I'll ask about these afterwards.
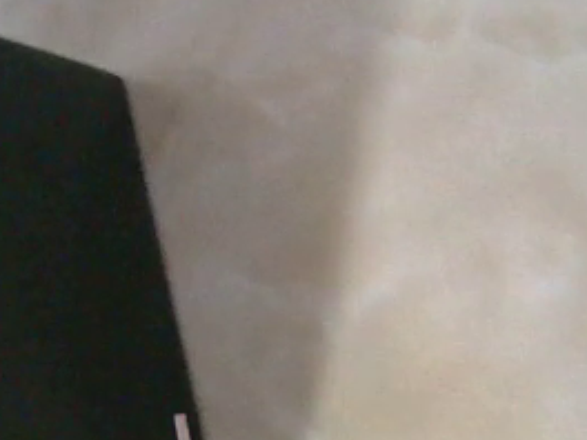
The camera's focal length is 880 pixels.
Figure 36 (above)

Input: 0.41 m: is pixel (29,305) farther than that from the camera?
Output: no
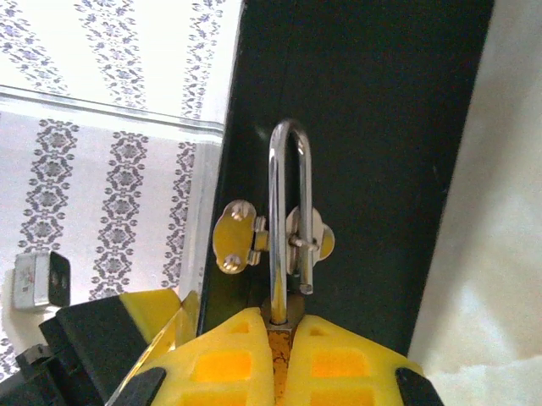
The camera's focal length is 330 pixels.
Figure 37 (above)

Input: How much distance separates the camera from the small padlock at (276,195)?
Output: 0.098 m
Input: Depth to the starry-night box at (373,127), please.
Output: 0.124 m
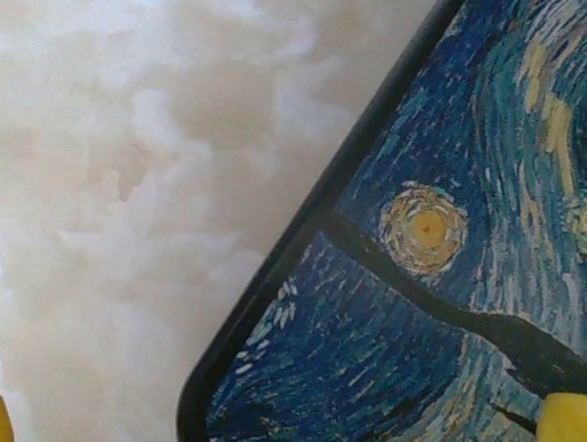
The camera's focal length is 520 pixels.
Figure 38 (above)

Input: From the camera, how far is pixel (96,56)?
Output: 0.184 m
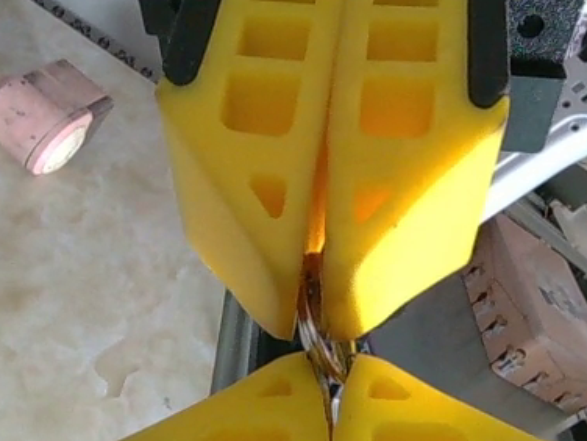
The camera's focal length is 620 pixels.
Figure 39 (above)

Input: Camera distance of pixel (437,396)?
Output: 0.080 m
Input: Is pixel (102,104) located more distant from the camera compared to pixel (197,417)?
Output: yes
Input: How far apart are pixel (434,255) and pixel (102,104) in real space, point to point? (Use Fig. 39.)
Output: 0.451 m
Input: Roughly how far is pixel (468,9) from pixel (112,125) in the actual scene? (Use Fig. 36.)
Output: 0.099 m
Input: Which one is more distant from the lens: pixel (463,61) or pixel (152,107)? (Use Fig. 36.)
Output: pixel (152,107)
